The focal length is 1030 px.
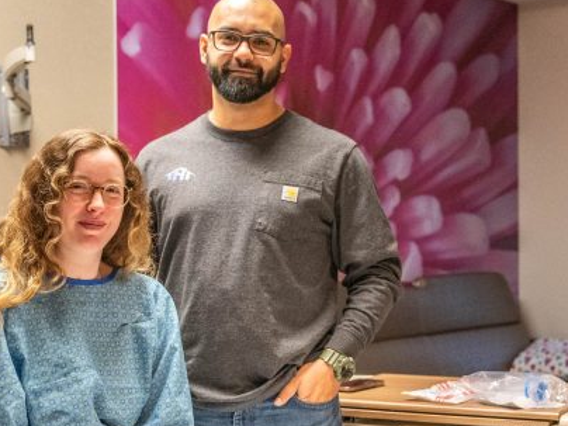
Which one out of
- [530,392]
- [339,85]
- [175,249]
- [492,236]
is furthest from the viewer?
[492,236]

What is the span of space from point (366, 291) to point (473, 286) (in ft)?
10.3

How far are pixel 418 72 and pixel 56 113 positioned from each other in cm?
228

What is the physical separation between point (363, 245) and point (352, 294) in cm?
12

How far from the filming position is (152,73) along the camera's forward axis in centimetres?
388

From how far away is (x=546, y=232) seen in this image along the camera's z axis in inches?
230

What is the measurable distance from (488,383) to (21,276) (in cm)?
155

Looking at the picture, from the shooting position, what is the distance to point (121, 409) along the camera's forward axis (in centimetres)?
189

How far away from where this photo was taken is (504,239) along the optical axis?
19.1 feet

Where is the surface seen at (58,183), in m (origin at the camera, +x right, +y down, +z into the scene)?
(-0.41, -0.05, 1.90)

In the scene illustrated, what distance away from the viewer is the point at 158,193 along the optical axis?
224 centimetres

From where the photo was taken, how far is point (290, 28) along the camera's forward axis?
4475 mm

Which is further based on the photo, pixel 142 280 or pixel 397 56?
pixel 397 56

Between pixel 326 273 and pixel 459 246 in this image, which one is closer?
pixel 326 273

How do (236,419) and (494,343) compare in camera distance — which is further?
(494,343)

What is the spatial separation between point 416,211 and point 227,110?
3.05m

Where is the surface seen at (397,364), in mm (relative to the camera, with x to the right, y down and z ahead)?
(492, 660, 4429)

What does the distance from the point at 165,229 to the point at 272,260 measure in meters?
0.25

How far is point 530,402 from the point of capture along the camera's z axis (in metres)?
2.64

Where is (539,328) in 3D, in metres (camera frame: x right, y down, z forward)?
(1.47, 0.67, 5.86)

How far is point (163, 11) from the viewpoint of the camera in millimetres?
3927

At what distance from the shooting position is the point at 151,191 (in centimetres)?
226

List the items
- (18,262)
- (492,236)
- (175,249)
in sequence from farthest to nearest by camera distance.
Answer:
(492,236) → (175,249) → (18,262)
